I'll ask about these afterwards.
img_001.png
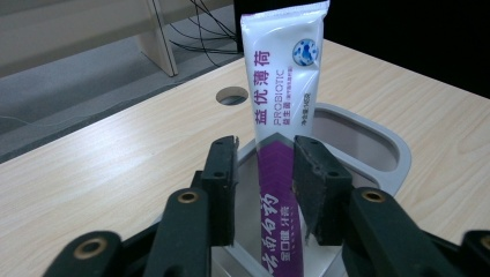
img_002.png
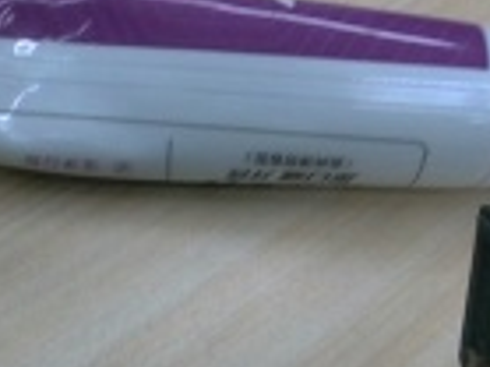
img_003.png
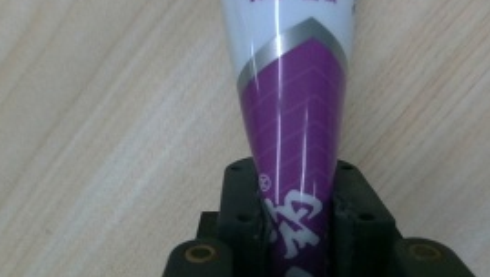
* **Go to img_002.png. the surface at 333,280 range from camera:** 6 in
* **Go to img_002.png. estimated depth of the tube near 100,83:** 5 in
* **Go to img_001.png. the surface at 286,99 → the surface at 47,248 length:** 10 in
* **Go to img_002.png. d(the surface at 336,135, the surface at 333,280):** 1 in
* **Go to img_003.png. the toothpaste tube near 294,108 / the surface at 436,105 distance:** 2 in
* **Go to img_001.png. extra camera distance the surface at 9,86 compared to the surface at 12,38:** 24 in
